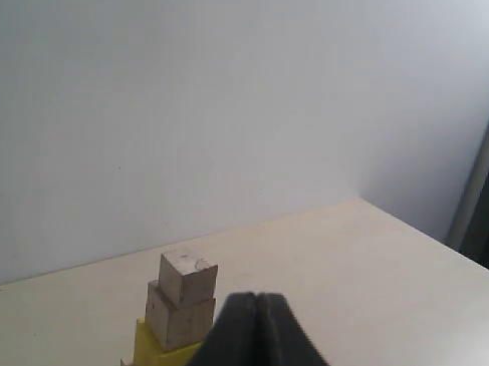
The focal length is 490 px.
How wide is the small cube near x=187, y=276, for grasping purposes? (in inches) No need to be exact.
2 in.
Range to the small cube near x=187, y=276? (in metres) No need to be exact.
0.44 m.
